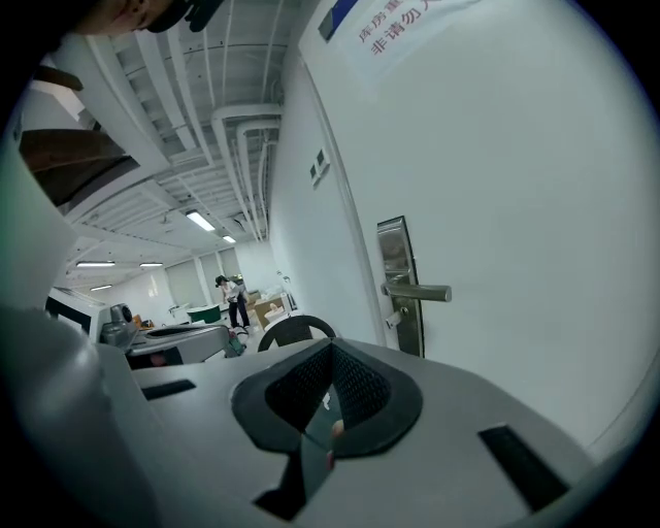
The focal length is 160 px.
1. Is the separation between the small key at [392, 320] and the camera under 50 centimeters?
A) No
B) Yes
B)
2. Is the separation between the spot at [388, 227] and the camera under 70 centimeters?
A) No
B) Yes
B)
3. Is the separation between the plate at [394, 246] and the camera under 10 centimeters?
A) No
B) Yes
A)
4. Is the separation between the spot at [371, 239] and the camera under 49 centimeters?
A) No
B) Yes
B)
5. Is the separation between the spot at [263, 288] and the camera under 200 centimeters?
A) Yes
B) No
B)
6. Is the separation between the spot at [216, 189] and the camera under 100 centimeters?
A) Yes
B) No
B)
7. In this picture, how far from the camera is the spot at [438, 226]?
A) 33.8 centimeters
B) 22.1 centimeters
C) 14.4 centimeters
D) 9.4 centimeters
B)
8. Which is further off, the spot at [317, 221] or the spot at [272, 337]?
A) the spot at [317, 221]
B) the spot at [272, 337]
B)
